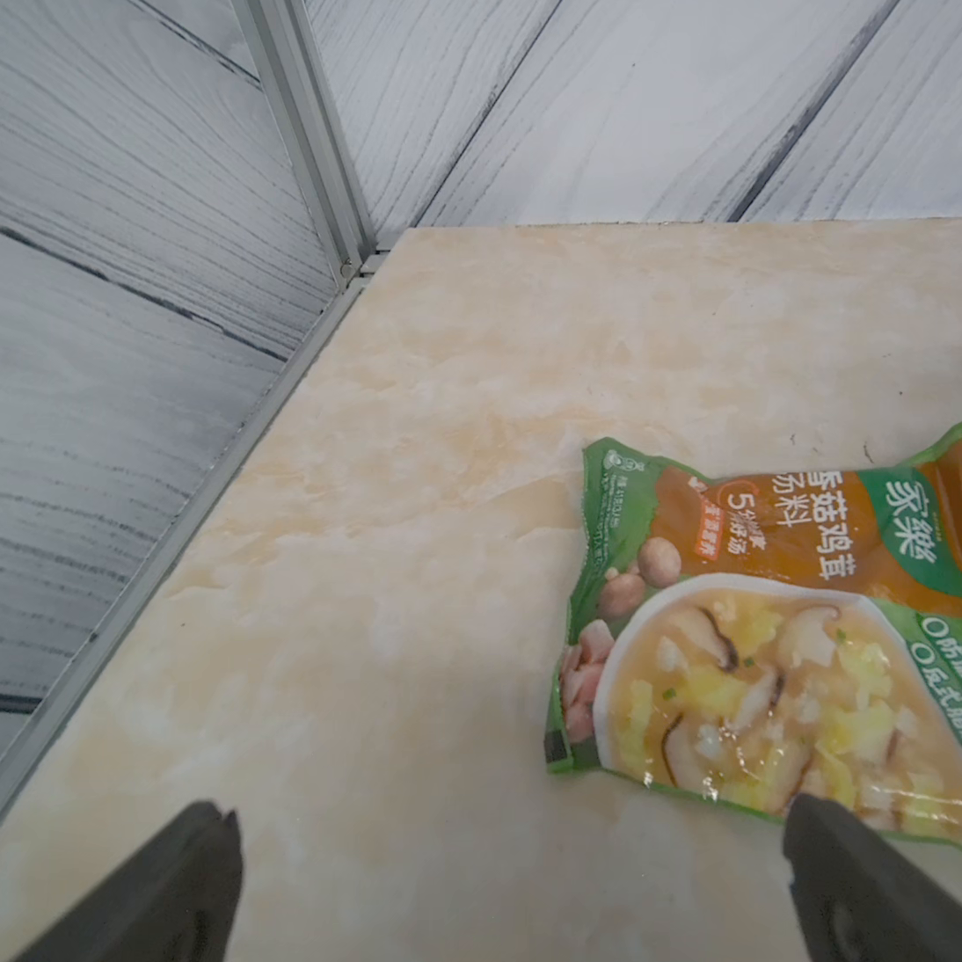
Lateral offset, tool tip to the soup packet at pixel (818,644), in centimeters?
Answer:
Right: 9.6 cm.
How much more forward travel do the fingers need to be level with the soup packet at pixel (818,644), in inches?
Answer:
Approx. 2.9 in.
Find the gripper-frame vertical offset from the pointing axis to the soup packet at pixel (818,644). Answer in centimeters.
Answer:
Down: 3.1 cm.
